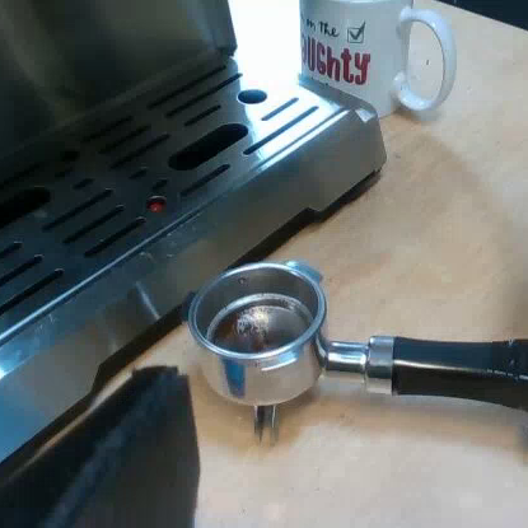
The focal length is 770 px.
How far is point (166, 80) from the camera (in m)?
0.494
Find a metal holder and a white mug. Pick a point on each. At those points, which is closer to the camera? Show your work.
Metal holder: at (258, 331), depth ≈ 35.0 cm
White mug: at (360, 32), depth ≈ 52.5 cm
Compare the depths: 35.0 < 52.5
Closer: metal holder
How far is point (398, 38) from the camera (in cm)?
54.1
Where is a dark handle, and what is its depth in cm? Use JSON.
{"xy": [456, 367], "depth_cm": 34.1}
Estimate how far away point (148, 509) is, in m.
0.097
